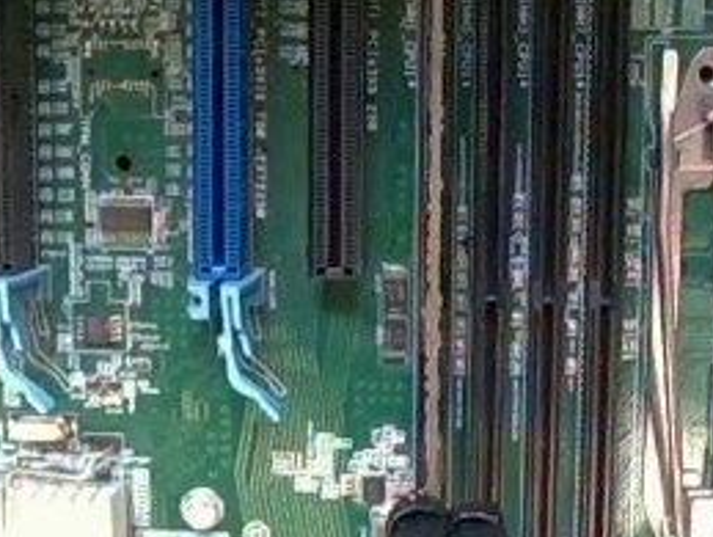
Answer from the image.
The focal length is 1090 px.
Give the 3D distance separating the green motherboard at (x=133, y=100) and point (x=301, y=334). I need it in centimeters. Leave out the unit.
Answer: 5.3
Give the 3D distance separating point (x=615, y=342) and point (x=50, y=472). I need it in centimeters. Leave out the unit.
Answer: 10.9
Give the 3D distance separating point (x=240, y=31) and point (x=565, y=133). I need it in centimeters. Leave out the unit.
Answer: 6.1
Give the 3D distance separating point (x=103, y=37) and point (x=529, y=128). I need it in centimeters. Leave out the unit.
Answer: 7.9
